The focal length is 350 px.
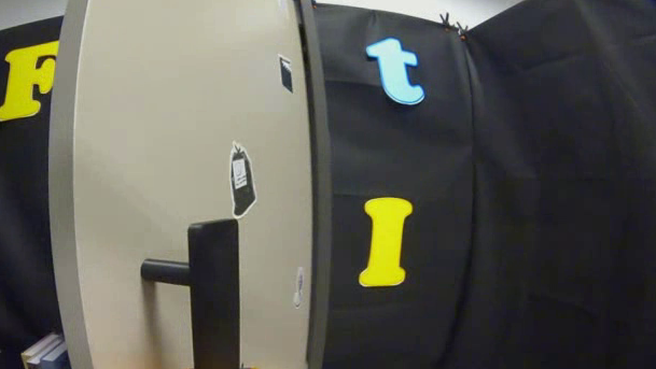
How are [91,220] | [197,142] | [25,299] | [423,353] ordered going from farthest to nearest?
[423,353]
[25,299]
[197,142]
[91,220]

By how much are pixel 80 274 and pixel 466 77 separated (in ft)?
4.127

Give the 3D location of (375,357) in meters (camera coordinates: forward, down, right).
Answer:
(0.986, 0.607, 0.192)

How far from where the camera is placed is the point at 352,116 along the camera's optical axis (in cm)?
98.9

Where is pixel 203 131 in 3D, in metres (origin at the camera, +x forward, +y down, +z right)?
(0.179, -0.034, -0.067)

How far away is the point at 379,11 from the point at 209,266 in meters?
1.219

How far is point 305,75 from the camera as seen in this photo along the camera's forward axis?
16.32 inches

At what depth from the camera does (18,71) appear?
2.297 feet

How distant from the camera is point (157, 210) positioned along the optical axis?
0.136 meters

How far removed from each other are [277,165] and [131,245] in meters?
0.188

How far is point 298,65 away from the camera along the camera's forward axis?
15.56 inches

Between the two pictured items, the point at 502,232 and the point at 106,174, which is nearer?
the point at 106,174

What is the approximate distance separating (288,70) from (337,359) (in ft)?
3.153

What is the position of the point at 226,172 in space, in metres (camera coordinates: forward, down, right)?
(0.204, -0.009, -0.061)

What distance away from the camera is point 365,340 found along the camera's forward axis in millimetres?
978

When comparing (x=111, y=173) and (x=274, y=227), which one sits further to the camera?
(x=274, y=227)

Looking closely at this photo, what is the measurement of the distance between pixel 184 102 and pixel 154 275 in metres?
0.101

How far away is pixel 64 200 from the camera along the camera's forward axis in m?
0.091

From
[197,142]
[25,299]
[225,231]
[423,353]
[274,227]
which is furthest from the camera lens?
[423,353]

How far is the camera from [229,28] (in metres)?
0.226

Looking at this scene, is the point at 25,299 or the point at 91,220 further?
the point at 25,299

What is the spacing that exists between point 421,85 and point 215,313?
3.574ft

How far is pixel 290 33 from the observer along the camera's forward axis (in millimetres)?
380
